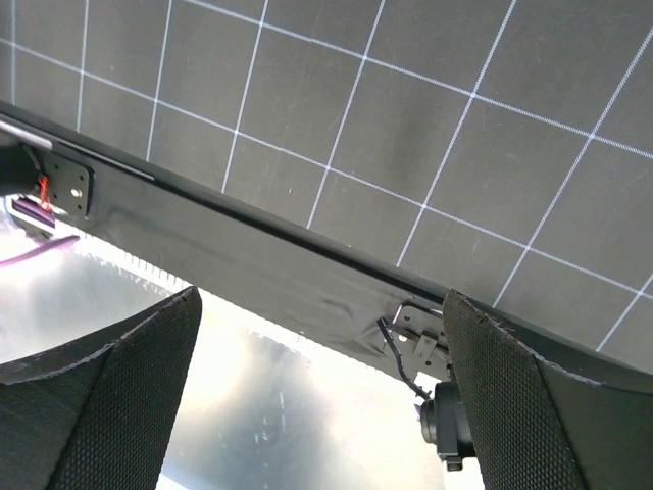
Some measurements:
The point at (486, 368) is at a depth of 10.5 cm.
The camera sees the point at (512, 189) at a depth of 36.5 cm.
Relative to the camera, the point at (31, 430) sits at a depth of 6.3 cm.
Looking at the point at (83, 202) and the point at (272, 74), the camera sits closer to the point at (272, 74).
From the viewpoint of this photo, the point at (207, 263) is 48.6 cm away.
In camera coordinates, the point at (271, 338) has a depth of 49.0 cm.
